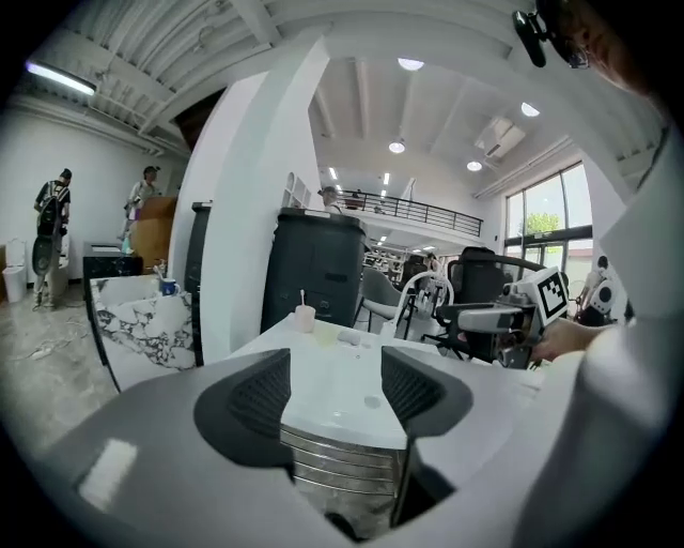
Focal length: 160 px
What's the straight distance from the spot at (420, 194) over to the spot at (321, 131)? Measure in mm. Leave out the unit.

5046

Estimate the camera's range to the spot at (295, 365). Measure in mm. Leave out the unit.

420

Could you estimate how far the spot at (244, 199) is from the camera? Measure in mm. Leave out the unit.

560

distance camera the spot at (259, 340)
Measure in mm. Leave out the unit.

497

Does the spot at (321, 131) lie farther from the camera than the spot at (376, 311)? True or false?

true

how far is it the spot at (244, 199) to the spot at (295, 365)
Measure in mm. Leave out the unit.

629

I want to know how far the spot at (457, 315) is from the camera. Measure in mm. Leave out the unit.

194

